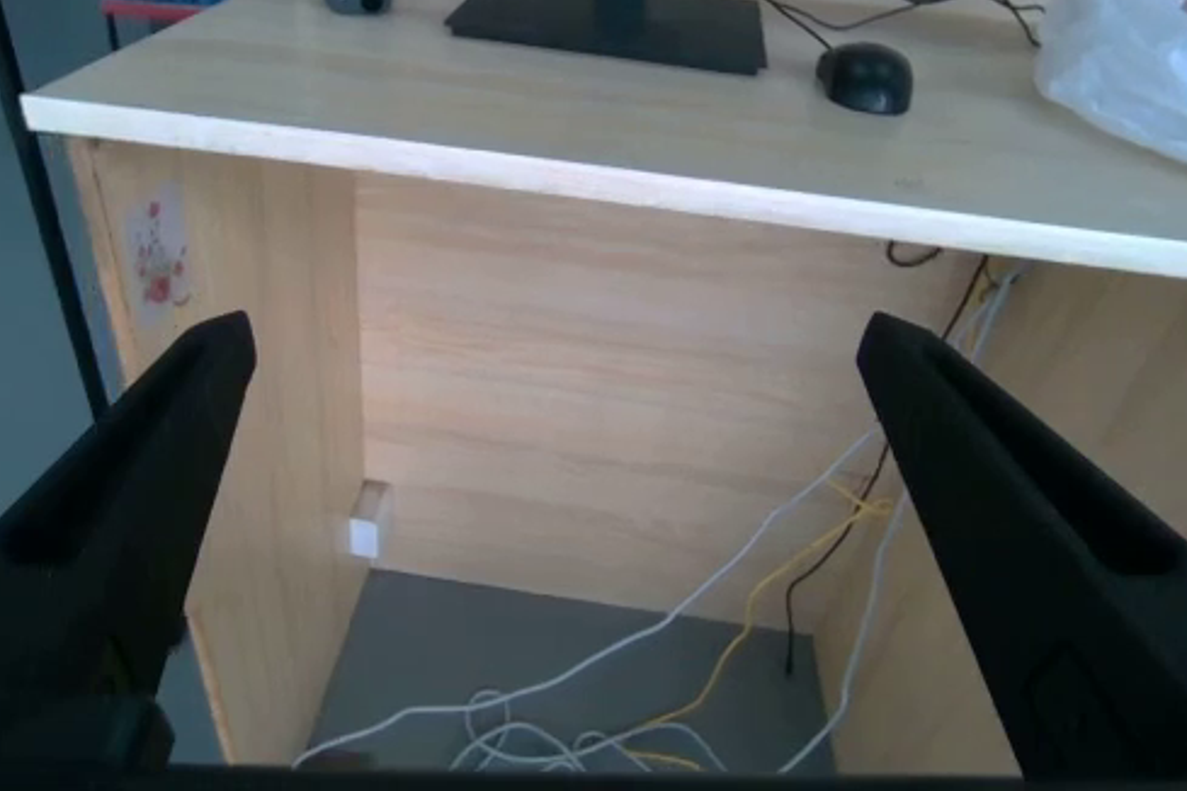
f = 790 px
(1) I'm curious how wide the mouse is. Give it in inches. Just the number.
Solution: 2
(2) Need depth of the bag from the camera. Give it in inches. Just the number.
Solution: 17
